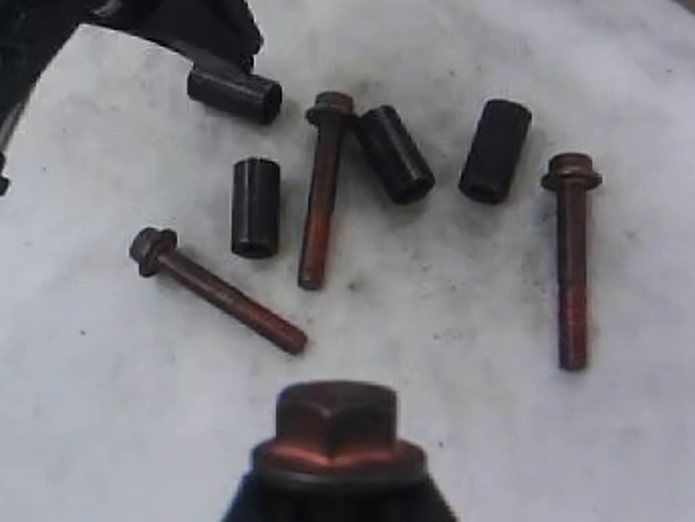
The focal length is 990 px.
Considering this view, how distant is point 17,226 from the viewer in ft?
1.289

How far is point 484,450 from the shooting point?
332 mm

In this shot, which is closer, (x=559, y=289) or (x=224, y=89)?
(x=559, y=289)

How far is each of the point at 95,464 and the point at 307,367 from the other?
84mm

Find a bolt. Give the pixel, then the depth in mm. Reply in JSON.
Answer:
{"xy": [339, 432], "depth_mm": 106}

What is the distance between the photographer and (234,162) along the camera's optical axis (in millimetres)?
384

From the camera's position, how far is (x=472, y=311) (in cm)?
34.8

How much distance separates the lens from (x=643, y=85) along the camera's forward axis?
0.364 meters

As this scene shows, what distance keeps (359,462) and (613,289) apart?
0.828 feet

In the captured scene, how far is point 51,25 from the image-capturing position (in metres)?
0.249

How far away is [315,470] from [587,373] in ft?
0.804

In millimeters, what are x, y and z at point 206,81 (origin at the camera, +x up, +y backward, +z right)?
(70, -383, -55)

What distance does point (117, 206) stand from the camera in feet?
1.272

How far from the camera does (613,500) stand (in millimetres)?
319

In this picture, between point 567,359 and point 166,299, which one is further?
point 166,299

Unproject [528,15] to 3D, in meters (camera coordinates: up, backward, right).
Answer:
(0.095, -0.381, 0.070)

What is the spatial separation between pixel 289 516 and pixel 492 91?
0.964 feet
